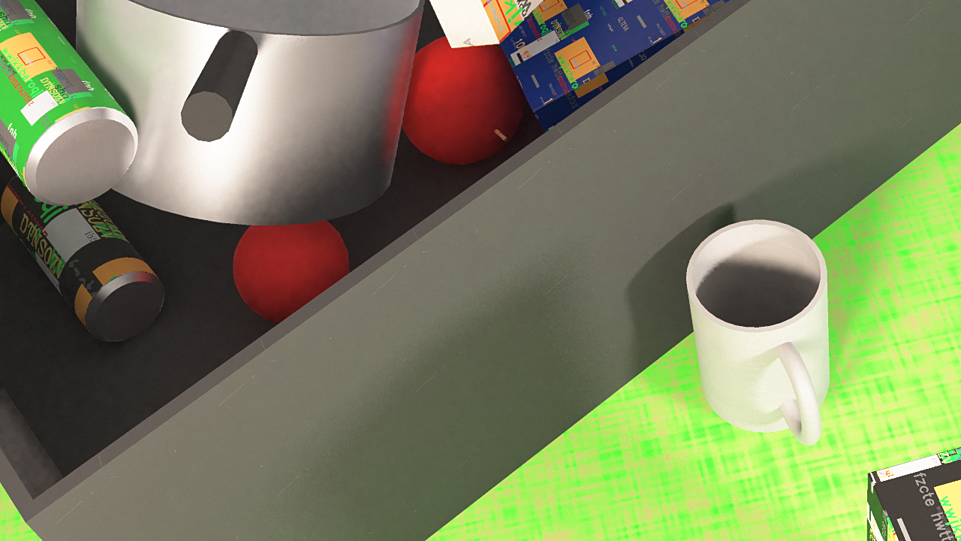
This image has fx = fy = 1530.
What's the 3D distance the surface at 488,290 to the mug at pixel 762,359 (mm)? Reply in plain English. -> About 151 millimetres, straight-line.
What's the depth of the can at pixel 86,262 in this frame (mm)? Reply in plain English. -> That's 934 millimetres.
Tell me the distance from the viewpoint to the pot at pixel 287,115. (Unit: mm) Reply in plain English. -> Maybe 831 millimetres.
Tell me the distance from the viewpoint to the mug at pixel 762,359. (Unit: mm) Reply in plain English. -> That's 779 millimetres.
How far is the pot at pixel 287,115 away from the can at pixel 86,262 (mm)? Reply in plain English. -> It comes to 188 millimetres.
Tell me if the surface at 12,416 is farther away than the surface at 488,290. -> yes
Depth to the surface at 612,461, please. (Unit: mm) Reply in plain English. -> 846 millimetres.
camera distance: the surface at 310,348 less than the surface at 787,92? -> yes
